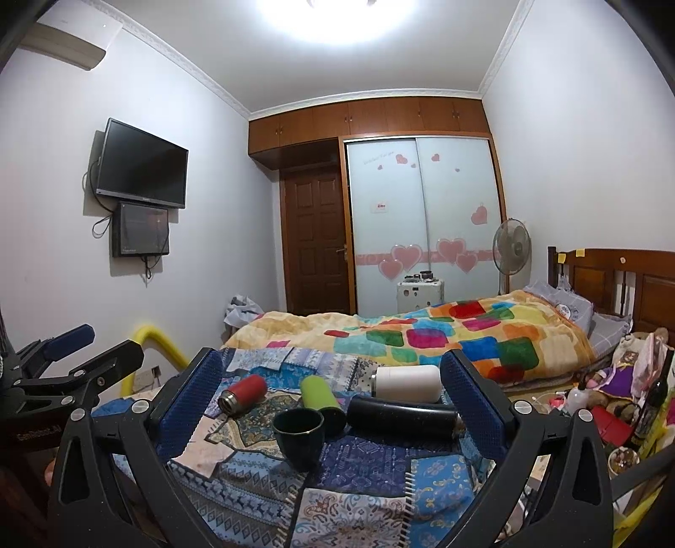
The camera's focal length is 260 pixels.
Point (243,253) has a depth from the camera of 8.0 feet.
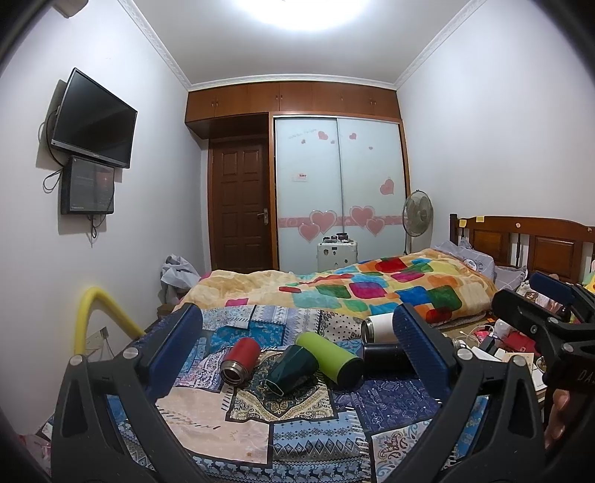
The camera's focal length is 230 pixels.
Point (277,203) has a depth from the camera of 7.7 feet.
